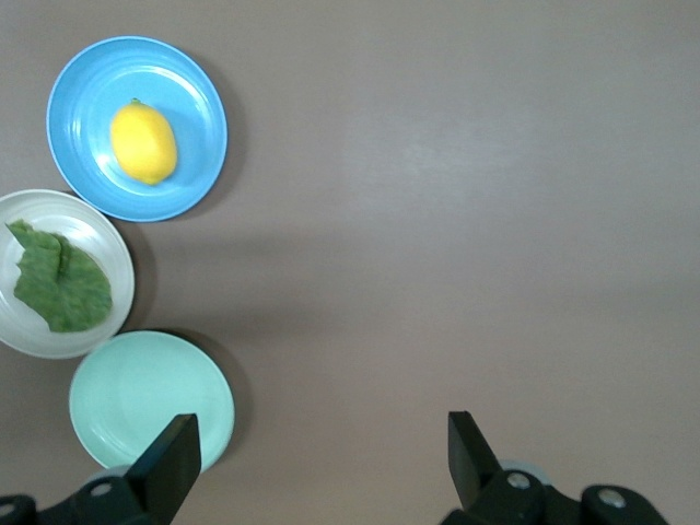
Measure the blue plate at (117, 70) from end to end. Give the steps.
Real span ≈ 19.9 cm
Edges: (94, 44), (179, 213)
Apparent span = √((179 − 94)² + (213 − 44)²) = 189 px
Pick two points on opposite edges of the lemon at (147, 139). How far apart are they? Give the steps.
Real span ≈ 6.6 cm
Edges: (118, 161), (169, 124)
Apparent span = √((169 − 118)² + (161 − 124)²) = 63 px
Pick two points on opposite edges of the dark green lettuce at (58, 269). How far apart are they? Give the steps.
Real span ≈ 9.4 cm
Edges: (25, 303), (79, 248)
Apparent span = √((79 − 25)² + (303 − 248)²) = 77 px
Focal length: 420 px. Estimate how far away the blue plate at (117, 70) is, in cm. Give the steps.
Depth = focal length × real span / apparent span = 420 × 19.9 / 189 = 44.2 cm
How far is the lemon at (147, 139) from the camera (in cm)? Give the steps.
Depth = focal length × real span / apparent span = 420 × 6.6 / 63 = 44.0 cm
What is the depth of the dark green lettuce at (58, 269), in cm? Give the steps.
Depth = focal length × real span / apparent span = 420 × 9.4 / 77 = 51.3 cm
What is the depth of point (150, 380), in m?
0.53
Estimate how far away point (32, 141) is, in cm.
48.7
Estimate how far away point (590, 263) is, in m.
0.52
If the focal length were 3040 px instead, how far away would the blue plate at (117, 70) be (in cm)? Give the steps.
Depth = focal length × real span / apparent span = 3040 × 19.9 / 189 = 320.1 cm
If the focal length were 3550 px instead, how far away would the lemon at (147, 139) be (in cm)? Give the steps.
Depth = focal length × real span / apparent span = 3550 × 6.6 / 63 = 371.9 cm
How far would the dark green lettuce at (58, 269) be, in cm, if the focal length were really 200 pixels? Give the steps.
Depth = focal length × real span / apparent span = 200 × 9.4 / 77 = 24.4 cm
